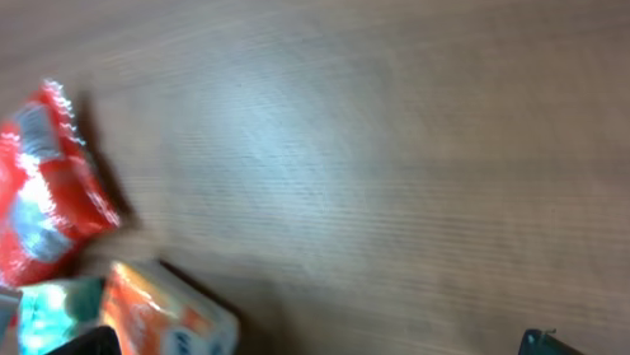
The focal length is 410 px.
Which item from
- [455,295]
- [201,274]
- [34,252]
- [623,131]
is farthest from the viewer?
[34,252]

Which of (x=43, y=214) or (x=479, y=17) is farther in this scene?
(x=43, y=214)

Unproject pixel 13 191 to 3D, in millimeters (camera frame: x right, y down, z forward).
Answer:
(-189, 9, 257)

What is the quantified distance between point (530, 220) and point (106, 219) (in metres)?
0.228

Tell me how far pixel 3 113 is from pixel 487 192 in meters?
0.368

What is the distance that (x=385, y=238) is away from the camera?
0.590 ft

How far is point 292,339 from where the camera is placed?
198mm

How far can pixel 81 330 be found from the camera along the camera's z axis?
24.3 cm

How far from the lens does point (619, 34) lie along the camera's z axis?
14.6 centimetres

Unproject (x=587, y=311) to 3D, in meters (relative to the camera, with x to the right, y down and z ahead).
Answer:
(0.098, 0.048, 0.143)

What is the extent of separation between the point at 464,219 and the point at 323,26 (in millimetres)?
112

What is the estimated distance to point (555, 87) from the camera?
0.154 metres

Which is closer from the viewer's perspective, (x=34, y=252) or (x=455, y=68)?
(x=455, y=68)

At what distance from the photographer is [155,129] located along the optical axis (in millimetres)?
251

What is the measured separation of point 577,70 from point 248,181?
0.152 metres

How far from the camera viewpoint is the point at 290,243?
0.202m

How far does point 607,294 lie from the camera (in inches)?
5.55

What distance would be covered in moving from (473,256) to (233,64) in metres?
0.156

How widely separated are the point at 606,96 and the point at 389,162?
0.271ft

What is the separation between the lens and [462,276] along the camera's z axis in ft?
0.538

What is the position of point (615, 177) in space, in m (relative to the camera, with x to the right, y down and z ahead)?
(0.106, 0.000, 0.143)

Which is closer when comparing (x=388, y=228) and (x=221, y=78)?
(x=388, y=228)

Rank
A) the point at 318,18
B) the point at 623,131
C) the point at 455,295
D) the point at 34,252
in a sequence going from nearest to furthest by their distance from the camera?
the point at 623,131 → the point at 455,295 → the point at 318,18 → the point at 34,252
